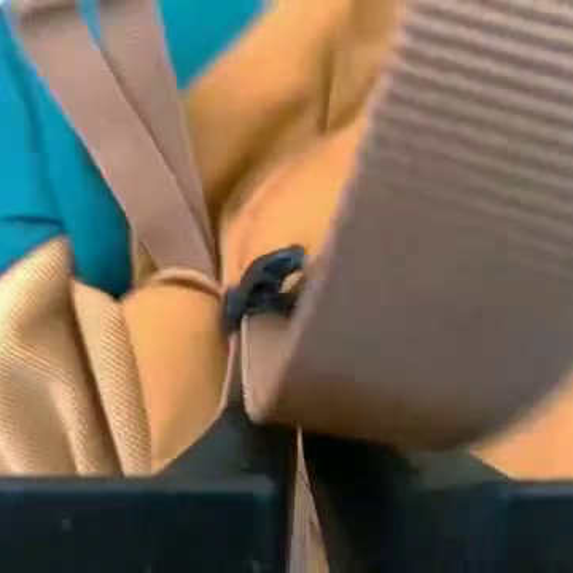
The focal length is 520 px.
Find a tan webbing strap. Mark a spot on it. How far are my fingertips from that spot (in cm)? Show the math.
Where the fingertips would meet: at (301, 372), depth ≈ 10.9 cm
Tan webbing strap: at (53, 32), depth ≈ 13.3 cm
Ahead = object depth - fingertip depth = 13.3 - 10.9 = 2.4 cm
Right of the fingertips ≈ -6.2 cm
Down from the fingertips ≈ -8.4 cm
Straight-line distance = √(ahead² + right² + down²) = √(2.4² + (-6.2)² + (-8.4)²) = 10.7 cm
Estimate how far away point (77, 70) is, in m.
0.134
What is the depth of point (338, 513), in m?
0.076
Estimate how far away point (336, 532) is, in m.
0.077
